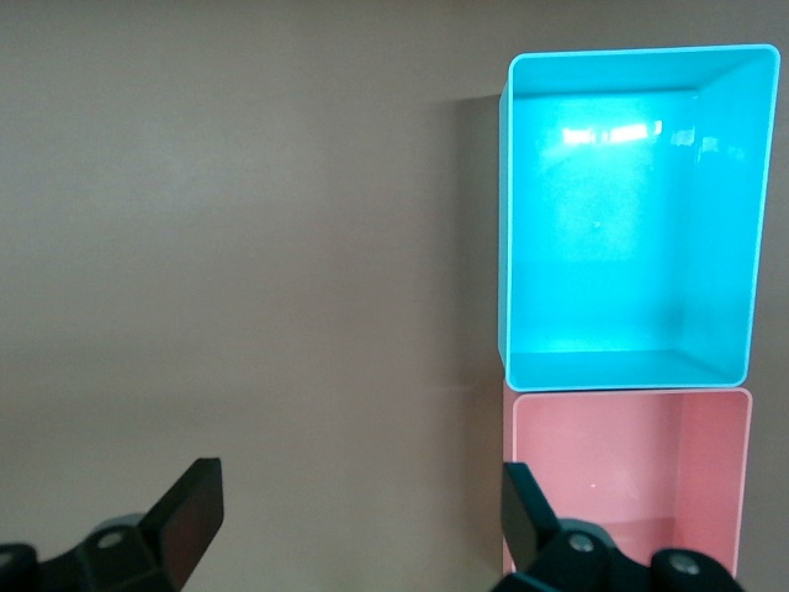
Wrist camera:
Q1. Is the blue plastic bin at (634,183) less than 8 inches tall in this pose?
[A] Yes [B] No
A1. [A] Yes

